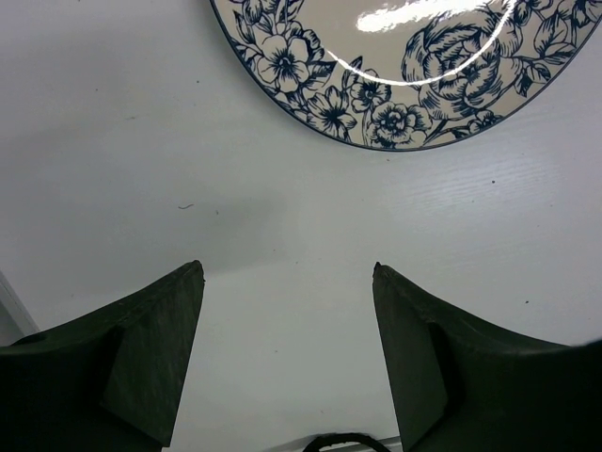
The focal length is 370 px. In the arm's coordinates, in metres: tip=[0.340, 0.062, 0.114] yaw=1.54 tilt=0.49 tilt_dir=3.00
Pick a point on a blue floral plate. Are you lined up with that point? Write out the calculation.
Blue floral plate: at (398, 74)
Spot straight below the gripper: (284, 194)
Offset right in the image ≈ 0.068 m
Offset up in the image ≈ 0.074 m
Image right, in the arm's axes = (cos(yaw), sin(yaw)) = (cos(1.54), sin(1.54)) = (0.031, 1.000)
Image up, in the arm's axes = (-sin(yaw), cos(yaw)) = (-1.000, 0.031)
Move = offset right × image right + offset up × image up = 0.068 × (0.031, 1.000) + 0.074 × (-1.000, 0.031) = (-0.072, 0.070) m
Goal = tip + move = (0.340, 0.062) + (-0.072, 0.070) = (0.268, 0.132) m
Length of the move = √((-0.072)² + 0.070²) = 0.100 m
Lined up (within 0.02 m)? 0.100 ≥ 0.02, so no
